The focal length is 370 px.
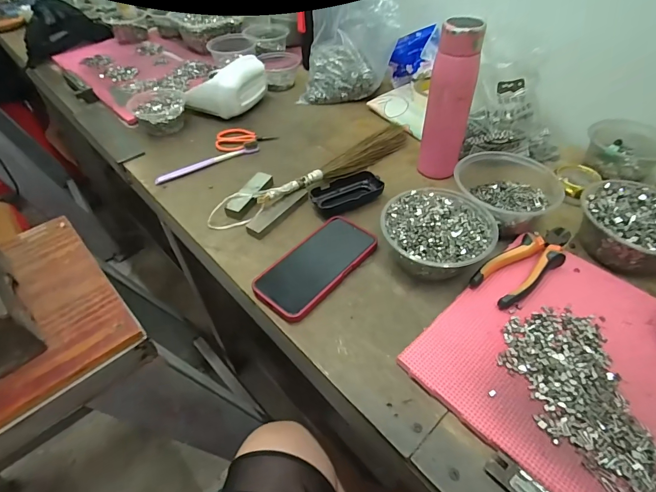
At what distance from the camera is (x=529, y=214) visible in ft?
1.562

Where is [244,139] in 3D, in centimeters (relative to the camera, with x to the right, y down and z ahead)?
(-15.5, -19.9, 69.2)

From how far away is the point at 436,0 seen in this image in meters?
0.733

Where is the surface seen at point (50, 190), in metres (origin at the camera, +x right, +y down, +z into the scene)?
(-0.914, -0.184, 1.222)

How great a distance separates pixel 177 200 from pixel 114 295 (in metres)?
0.168

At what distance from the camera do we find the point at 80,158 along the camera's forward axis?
154.4cm

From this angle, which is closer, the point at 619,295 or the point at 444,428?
the point at 444,428

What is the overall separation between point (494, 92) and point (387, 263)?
1.060 feet

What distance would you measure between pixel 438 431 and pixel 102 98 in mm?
904

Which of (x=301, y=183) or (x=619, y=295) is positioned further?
(x=301, y=183)

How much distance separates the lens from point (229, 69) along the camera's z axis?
2.304ft

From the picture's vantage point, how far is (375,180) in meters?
0.571

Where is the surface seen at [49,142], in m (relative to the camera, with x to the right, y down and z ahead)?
(-1.166, -0.435, 1.554)

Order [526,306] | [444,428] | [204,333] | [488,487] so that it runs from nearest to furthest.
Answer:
[488,487] < [444,428] < [526,306] < [204,333]

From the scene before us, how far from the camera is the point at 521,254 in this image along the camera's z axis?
450 mm

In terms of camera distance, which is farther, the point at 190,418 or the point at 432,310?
the point at 190,418

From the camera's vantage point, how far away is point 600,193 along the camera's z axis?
1.615 feet

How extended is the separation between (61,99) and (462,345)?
95.8 centimetres

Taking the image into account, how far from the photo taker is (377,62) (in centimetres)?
74.3

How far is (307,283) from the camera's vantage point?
0.468 m

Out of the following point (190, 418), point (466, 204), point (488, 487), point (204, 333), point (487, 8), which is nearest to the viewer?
point (488, 487)

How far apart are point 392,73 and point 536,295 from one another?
1.959 feet

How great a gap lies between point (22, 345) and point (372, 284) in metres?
0.412
